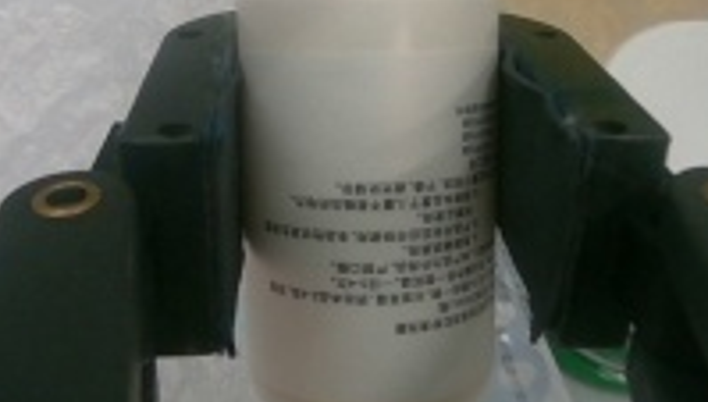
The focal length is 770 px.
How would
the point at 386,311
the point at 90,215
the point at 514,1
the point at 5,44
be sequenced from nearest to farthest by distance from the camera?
the point at 90,215, the point at 386,311, the point at 5,44, the point at 514,1

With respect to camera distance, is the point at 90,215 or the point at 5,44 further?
the point at 5,44

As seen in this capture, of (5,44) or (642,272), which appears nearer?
(642,272)

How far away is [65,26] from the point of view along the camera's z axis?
17.2 centimetres

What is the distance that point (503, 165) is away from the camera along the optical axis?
10.1cm

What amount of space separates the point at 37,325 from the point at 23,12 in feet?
0.441

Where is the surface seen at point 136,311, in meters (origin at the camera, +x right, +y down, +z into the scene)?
(-0.019, 0.009, 0.067)

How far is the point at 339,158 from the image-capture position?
94 mm

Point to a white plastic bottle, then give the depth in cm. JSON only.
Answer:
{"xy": [371, 183], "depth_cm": 9.5}

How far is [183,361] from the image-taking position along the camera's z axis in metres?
0.135

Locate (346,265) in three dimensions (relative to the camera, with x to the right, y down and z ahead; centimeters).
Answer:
(-0.1, 0.8, 9.7)

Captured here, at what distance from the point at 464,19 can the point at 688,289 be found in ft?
0.134

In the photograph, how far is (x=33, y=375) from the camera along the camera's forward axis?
58 mm

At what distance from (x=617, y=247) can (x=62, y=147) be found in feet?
0.376

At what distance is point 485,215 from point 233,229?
0.107 feet

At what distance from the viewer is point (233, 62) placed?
0.327 ft

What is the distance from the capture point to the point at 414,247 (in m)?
0.097

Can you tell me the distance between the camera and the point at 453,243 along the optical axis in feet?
0.324
